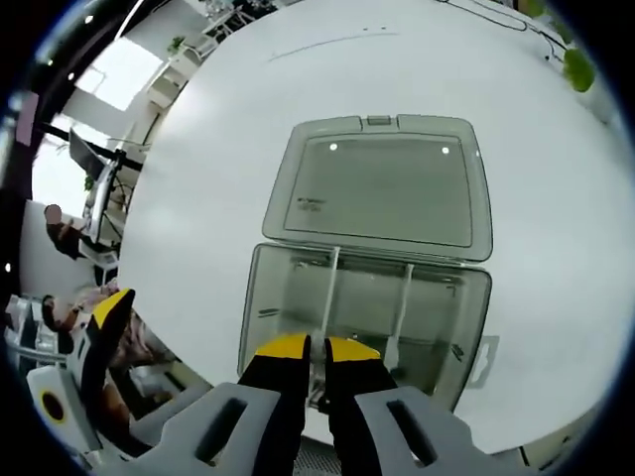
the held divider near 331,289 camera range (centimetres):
17
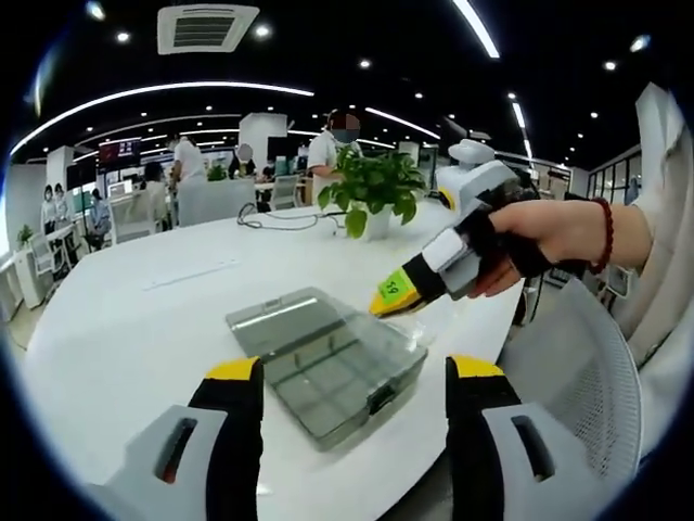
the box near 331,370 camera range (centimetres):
26
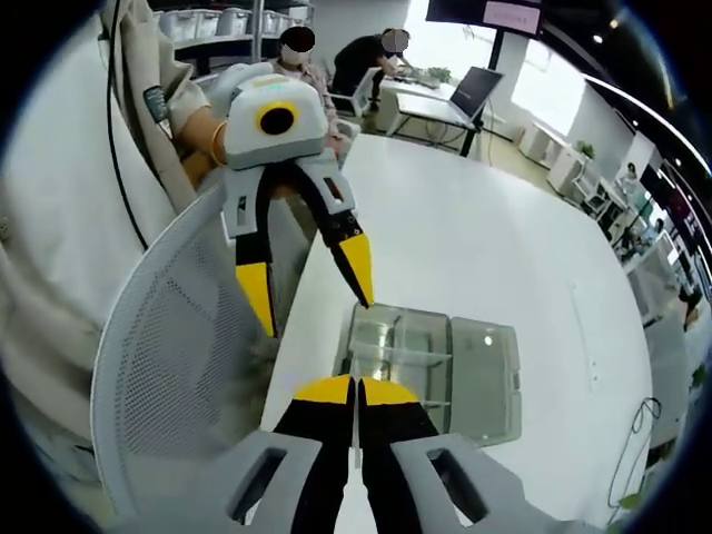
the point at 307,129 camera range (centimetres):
14
